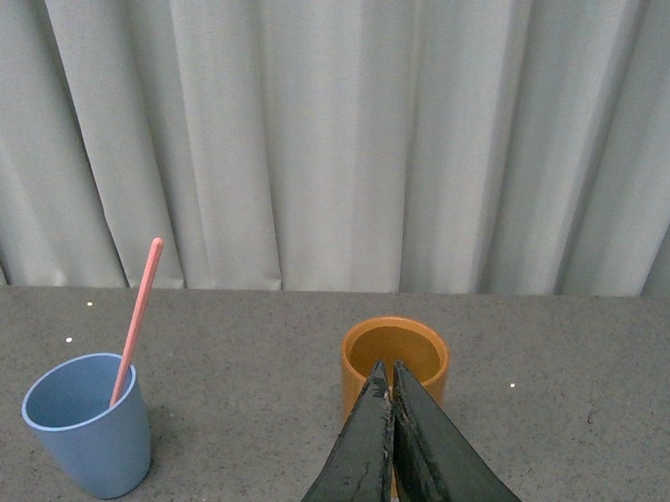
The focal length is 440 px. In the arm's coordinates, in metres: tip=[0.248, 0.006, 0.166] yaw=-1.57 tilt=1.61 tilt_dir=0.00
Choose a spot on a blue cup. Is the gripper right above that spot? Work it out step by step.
Blue cup: at (97, 441)
Spot straight below the gripper: below the image
Error right in the image ≈ -0.191 m
Error up in the image ≈ 0.146 m
Image right, in the arm's axes = (cos(yaw), sin(yaw)) = (cos(-1.57), sin(-1.57)) = (0.001, -1.000)
Image up, in the arm's axes = (-sin(yaw), cos(yaw)) = (1.000, 0.001)
Move = error right * image right + error up * image up = -0.191 * (0.001, -1.000) + 0.146 * (1.000, 0.001) = (0.146, 0.191) m
Goal = tip + move = (0.248, 0.006) + (0.146, 0.191) = (0.394, 0.197) m
Length of the move = sqrt(0.146^2 + 0.191^2) = 0.240 m
Lined up (within 0.02 m)? 0.240 >= 0.02, so no
